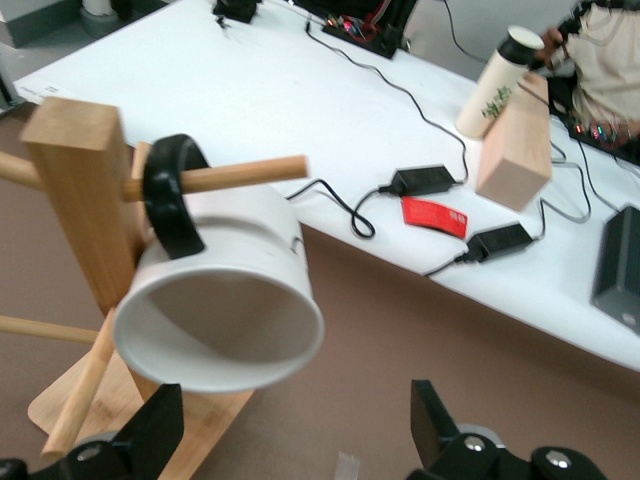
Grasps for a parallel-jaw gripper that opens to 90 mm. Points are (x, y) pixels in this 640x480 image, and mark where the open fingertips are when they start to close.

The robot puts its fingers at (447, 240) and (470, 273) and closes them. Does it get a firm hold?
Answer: No

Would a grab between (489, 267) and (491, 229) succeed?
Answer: Yes

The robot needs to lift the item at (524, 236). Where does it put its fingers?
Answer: [[485, 227], [510, 264]]

